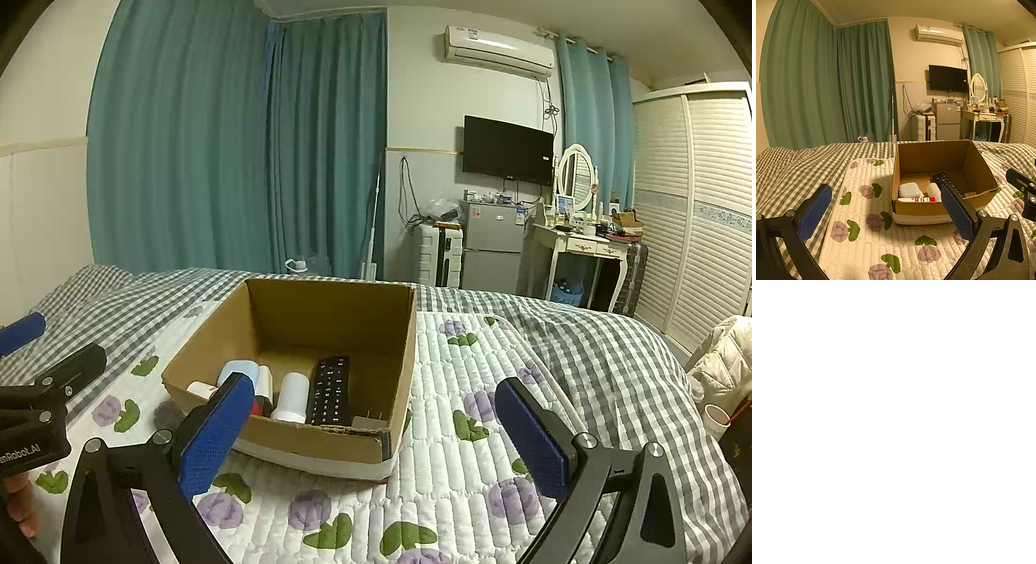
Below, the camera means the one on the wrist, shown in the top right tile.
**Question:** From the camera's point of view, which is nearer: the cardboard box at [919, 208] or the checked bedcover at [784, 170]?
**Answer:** The cardboard box.

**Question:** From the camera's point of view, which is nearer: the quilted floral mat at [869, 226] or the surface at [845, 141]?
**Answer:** The quilted floral mat at [869, 226].

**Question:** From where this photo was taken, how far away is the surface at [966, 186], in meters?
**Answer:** 0.329 m.

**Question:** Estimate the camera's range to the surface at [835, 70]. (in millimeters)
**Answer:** 1775 mm.

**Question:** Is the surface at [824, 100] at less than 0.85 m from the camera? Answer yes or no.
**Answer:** No.

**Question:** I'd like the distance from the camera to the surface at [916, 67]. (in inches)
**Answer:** 76.1 in.

